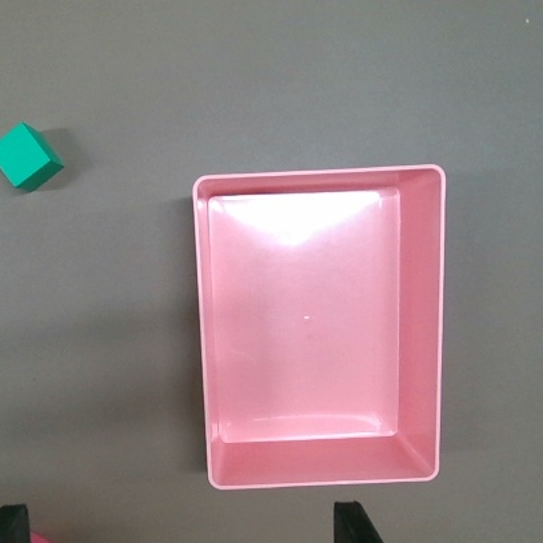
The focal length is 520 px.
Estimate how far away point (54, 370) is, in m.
0.63
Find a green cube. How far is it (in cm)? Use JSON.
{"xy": [22, 154], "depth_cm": 53.6}
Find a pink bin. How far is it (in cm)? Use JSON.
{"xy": [322, 260], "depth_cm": 59.8}
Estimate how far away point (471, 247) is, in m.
0.59
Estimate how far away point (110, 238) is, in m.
0.60
